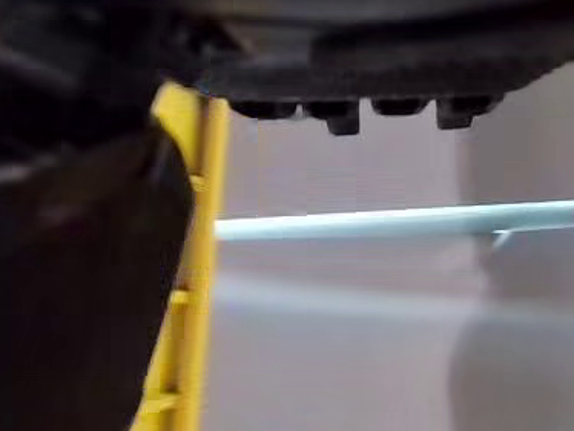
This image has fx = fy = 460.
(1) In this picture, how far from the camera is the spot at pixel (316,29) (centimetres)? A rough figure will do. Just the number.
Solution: 5
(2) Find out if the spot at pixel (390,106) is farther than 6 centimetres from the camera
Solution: yes
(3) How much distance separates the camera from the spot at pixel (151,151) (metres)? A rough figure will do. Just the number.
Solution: 0.06
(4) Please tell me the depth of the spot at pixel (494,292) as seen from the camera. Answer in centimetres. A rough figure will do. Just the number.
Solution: 66
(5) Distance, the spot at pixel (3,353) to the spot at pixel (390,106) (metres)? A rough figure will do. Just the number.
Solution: 0.07
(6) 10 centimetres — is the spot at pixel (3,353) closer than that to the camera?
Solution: yes
